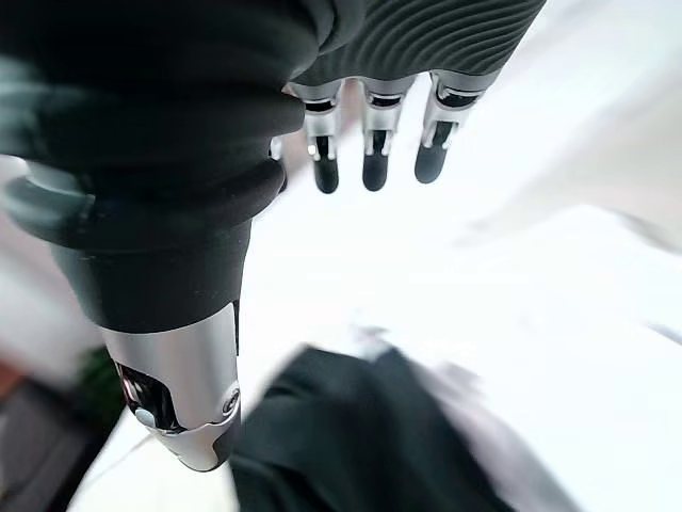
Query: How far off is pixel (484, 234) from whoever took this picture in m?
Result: around 0.379 m
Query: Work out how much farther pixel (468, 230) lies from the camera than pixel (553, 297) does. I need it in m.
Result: around 0.103 m
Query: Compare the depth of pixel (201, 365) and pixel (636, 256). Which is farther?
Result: pixel (636, 256)
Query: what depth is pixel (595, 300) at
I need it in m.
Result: around 0.273 m
